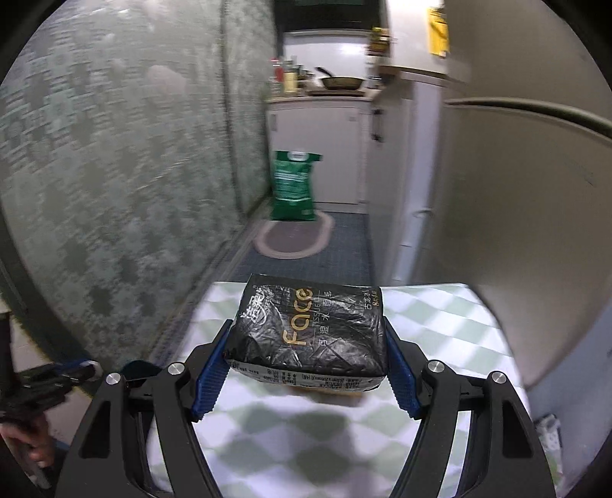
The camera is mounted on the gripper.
Compute the depth of the surface at (202,389) in camera coordinates.

6.7 cm

camera to the surface at (327,203) longer than camera to the surface at (339,242)? Write 1 for yes and 0 for no.

1

Camera distance of the surface at (287,86)?

112.3 cm

From the camera's point of view, is the surface at (160,196) more than 100 cm away? Write 1 for yes and 0 for no.

0

Please compute the straight-line distance between the surface at (160,196) and the surface at (202,389).

64.0 cm

i need the depth for the surface at (238,171)

101.3 cm

Range to the surface at (350,305)?

10.6 cm

how far is the surface at (327,203) from the surface at (350,305) in real life

141.6 cm

